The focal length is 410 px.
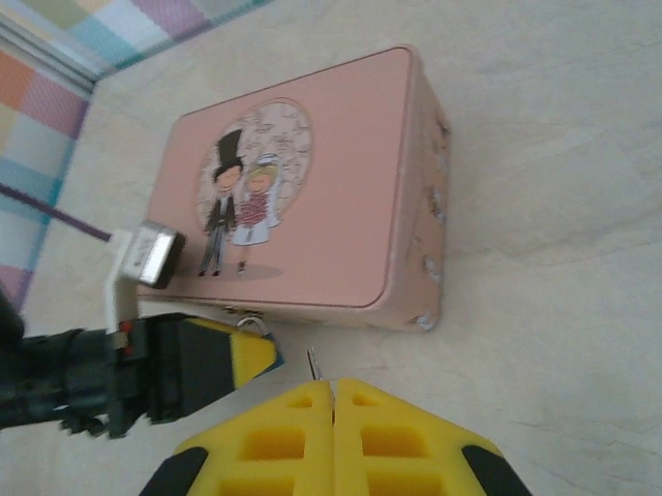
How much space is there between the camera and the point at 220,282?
0.923ft

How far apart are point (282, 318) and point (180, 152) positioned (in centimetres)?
17.4

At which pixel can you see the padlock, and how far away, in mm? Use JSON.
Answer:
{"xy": [249, 323], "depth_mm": 297}

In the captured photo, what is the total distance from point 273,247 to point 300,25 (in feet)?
1.08

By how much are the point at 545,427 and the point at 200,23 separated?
66.8 centimetres

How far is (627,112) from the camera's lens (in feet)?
0.85

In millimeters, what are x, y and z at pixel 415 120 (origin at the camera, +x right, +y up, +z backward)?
(54, 79, -247)

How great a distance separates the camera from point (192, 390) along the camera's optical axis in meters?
0.25

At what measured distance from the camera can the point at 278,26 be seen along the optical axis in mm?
489

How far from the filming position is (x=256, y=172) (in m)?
0.29

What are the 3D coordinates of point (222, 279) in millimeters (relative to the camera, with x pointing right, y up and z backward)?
(-71, -21, -281)

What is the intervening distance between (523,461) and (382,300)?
13.1 cm

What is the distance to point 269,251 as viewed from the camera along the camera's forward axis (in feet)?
0.87

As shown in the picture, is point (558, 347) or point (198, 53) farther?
point (198, 53)

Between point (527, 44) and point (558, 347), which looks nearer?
point (558, 347)

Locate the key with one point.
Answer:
(313, 363)

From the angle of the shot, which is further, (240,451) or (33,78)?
(33,78)

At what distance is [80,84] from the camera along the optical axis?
0.78m

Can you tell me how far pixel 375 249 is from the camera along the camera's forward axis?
0.23m

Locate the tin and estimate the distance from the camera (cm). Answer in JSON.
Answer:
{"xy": [310, 186], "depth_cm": 26.2}
